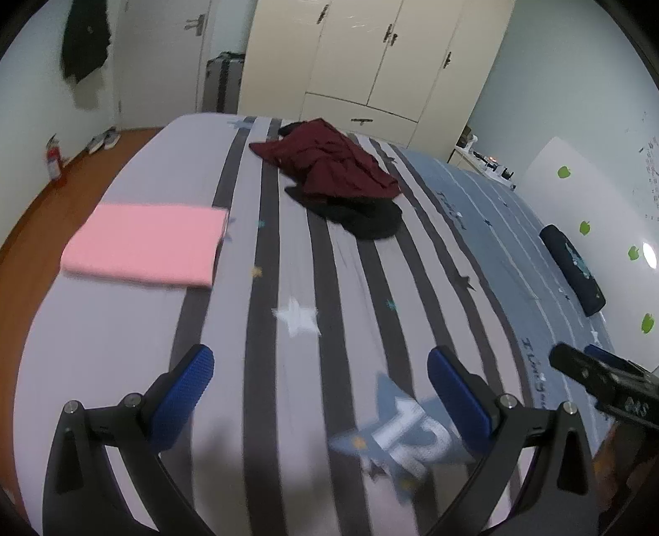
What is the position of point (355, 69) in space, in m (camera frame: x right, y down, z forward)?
(0.164, -1.175, 1.182)

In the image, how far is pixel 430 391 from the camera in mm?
325

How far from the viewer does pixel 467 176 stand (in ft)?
3.557

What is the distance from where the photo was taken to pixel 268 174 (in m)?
0.581

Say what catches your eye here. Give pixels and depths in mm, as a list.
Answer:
- grey suitcase (222, 85): 1203 mm
- pink garment (145, 243): 334 mm

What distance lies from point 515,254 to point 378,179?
0.552 meters

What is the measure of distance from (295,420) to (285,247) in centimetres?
28.0

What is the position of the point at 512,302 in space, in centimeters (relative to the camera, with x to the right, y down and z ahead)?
(46.8, 8.8, 53.0)

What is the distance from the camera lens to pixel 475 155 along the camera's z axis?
61.35 inches

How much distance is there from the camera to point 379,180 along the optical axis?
0.662m

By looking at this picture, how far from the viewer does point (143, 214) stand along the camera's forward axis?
0.367 metres

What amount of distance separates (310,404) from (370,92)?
164.4 centimetres

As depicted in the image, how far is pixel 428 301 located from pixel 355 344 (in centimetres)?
17.8

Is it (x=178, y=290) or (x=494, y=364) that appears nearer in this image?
(x=178, y=290)

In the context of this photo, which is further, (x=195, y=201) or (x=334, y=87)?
(x=334, y=87)

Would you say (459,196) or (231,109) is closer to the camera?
(459,196)

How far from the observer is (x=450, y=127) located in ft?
4.998

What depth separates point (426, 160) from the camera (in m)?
1.013
